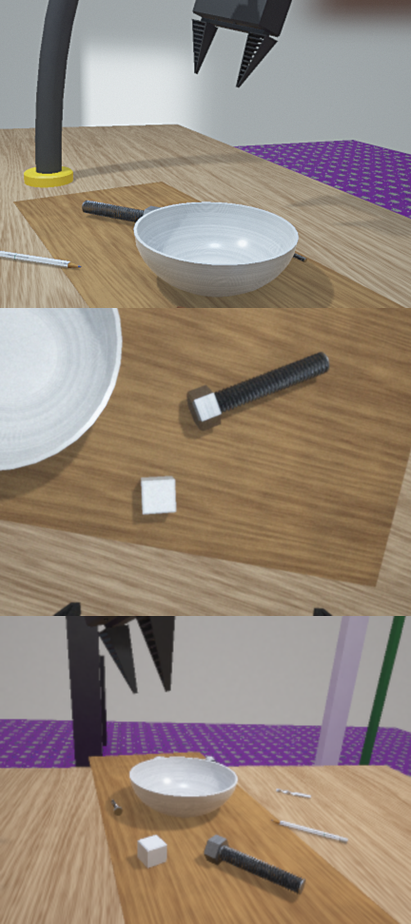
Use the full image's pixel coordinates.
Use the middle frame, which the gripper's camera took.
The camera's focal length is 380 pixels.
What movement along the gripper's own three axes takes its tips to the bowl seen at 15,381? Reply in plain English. Approximately 15cm left, 6cm up and 20cm forward.
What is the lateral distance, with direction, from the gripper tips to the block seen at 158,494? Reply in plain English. 3cm left to line up with the block seen at 158,494.
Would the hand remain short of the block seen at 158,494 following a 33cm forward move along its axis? no
